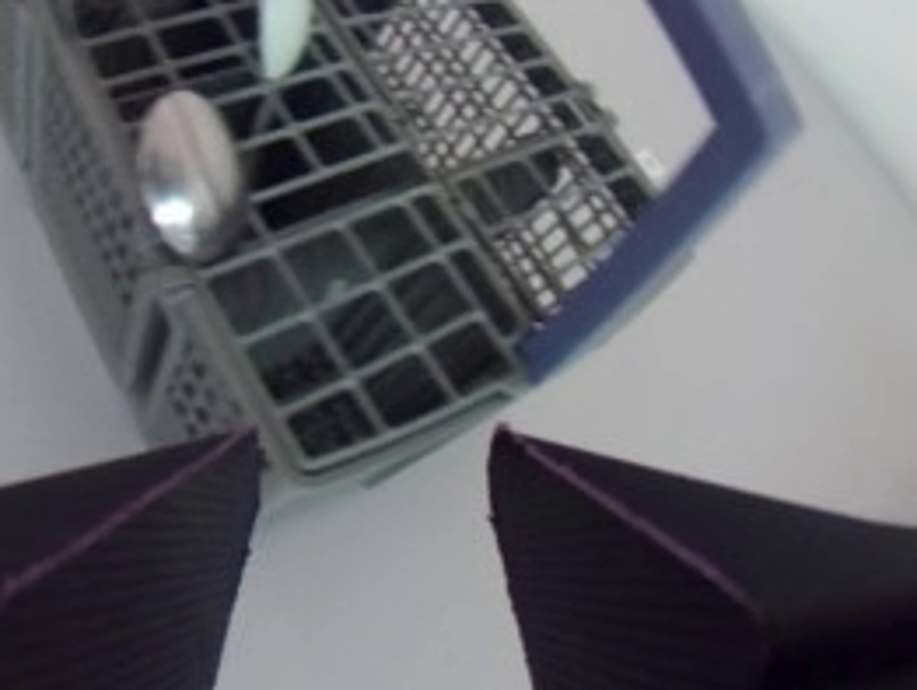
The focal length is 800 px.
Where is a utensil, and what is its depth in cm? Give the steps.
Position in the image: (187, 152)
Endpoints: (190, 92), (190, 257)
Span in pixels = 257 - 92 = 165 px
True span ≈ 3.7 cm
Depth = focal length · true span / span in pixels = 800 · 3.7 / 165 = 17.9 cm
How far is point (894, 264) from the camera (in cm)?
50.4
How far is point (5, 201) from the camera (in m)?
0.284
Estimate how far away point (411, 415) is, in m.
0.173
